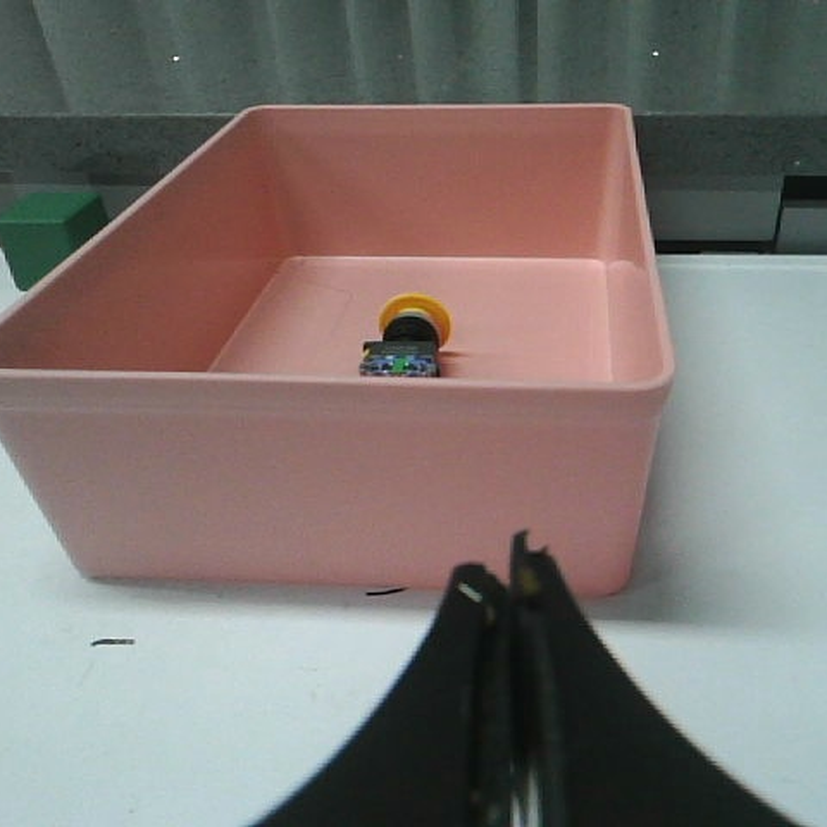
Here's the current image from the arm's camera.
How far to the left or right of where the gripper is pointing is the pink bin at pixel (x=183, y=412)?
10.5 centimeters left
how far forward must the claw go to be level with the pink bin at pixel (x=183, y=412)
16.2 centimeters
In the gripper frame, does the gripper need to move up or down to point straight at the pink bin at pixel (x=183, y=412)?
down
